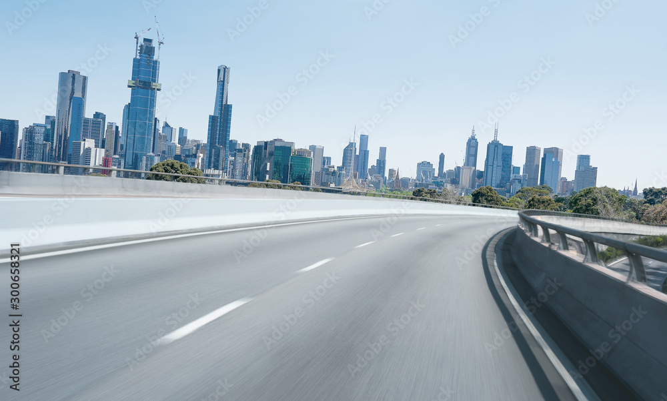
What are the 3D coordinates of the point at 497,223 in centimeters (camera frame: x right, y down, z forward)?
(1240, 176, 3759)

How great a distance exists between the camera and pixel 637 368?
14.4ft

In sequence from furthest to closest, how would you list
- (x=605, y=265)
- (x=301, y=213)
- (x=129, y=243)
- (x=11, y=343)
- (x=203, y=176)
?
1. (x=203, y=176)
2. (x=301, y=213)
3. (x=129, y=243)
4. (x=605, y=265)
5. (x=11, y=343)

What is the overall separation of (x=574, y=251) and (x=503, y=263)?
5.28 meters

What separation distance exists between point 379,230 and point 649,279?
51.2 feet

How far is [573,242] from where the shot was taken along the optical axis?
322 inches

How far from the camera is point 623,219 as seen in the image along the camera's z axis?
49031 mm

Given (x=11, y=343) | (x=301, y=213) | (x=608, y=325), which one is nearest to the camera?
(x=11, y=343)

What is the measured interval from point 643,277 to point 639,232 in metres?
54.8

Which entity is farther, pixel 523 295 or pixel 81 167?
pixel 81 167

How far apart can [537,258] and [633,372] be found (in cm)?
616

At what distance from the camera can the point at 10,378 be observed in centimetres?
359

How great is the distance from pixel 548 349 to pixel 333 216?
71.3 feet

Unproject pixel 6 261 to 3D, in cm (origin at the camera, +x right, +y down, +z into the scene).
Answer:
(-506, 95, 771)

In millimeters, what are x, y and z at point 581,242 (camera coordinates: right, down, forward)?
(3713, 630, 7469)

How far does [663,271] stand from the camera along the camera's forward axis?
4945 millimetres

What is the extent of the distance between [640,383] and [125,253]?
27.4 ft

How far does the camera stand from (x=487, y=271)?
11.5m

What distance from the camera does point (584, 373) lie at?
15.6 ft

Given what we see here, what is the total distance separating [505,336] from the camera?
19.2 ft

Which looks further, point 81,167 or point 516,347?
point 81,167

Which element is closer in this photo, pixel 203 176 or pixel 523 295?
pixel 523 295

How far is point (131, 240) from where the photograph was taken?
36.7ft
